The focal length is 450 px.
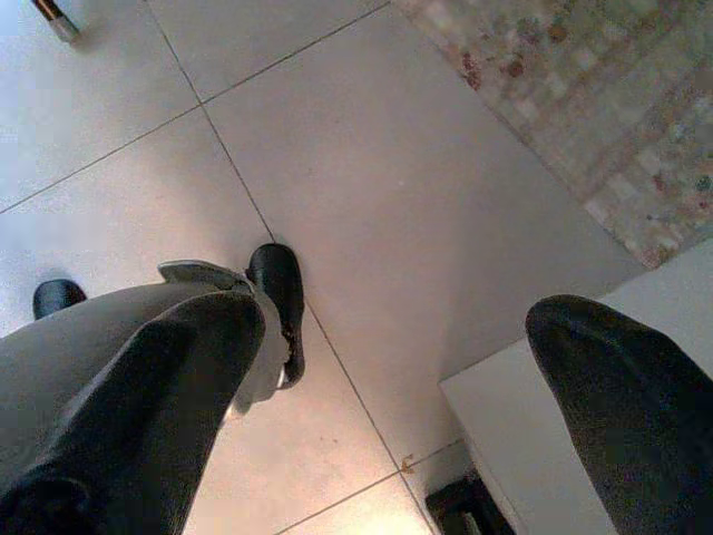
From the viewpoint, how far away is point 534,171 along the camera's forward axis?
0.626 meters

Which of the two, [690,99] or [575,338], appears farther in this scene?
[690,99]

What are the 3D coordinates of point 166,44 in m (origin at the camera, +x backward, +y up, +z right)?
(-0.597, 0.291, -0.252)

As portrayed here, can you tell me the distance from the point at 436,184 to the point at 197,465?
578 millimetres

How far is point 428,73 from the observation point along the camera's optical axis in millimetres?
611

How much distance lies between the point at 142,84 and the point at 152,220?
181mm

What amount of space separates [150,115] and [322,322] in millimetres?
363

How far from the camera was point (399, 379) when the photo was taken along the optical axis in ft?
2.090

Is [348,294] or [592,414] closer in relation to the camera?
[592,414]

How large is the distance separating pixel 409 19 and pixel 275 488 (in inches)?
26.73

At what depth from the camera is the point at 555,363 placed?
0.304ft

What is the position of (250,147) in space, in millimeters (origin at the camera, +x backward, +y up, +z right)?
(-610, 156, -144)

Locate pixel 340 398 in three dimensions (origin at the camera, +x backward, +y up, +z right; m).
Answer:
(-0.638, -0.191, -0.023)

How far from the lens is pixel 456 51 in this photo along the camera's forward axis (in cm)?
61.1

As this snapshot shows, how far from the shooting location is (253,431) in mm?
639

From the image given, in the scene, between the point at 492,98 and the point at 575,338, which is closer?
the point at 575,338

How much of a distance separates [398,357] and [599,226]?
33.9cm

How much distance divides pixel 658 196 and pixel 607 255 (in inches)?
4.29

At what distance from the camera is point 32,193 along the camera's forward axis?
1.986ft

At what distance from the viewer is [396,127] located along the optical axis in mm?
614

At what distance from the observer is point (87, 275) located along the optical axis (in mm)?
612
